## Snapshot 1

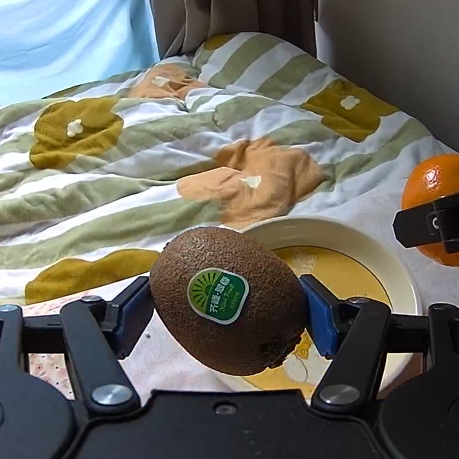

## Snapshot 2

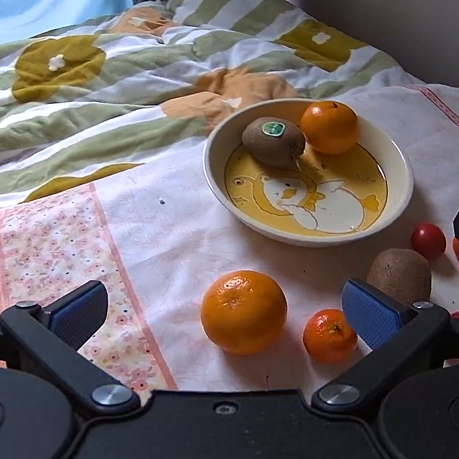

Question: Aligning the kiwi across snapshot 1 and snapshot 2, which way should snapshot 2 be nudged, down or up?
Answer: down

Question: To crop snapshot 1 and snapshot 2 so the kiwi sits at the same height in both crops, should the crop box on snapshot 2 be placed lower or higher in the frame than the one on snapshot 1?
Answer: higher

